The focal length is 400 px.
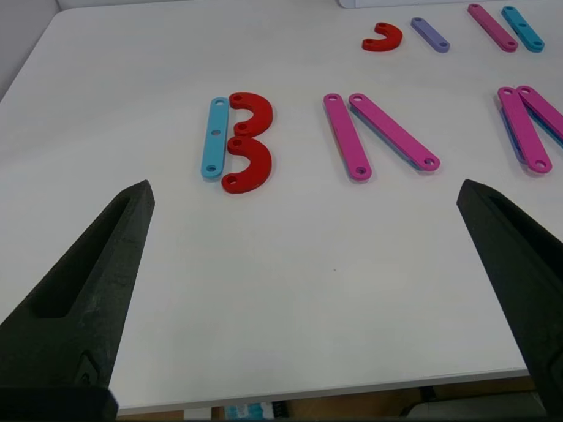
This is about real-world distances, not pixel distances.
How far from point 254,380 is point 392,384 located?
8.7cm

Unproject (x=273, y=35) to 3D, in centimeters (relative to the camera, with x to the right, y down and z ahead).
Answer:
(-1.1, -23.4, 52.3)

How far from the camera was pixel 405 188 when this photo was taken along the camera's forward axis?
348mm

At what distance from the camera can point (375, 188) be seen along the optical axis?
13.75 inches

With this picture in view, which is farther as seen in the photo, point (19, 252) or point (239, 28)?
point (239, 28)

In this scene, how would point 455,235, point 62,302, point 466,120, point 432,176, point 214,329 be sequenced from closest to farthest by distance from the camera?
point 62,302
point 214,329
point 455,235
point 432,176
point 466,120

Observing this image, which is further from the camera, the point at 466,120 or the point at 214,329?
the point at 466,120

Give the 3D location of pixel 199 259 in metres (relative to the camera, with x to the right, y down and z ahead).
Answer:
(-0.064, 0.038, 0.310)

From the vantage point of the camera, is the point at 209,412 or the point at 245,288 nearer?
the point at 209,412

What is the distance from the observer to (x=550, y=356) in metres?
0.081

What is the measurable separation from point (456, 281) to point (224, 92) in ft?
1.021

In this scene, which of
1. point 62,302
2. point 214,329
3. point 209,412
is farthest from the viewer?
point 214,329

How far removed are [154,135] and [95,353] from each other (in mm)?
355

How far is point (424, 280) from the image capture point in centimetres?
29.2

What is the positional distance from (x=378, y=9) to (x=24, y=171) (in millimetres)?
496

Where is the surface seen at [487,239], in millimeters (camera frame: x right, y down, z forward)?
(55, 8, 105)

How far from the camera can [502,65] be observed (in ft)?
1.502

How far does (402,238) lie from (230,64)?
0.309 meters

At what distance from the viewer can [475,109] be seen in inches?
16.17

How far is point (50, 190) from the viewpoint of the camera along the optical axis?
14.28 inches

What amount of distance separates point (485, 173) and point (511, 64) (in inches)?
7.61

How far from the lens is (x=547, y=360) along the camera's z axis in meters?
0.082

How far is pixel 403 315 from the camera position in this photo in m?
0.276
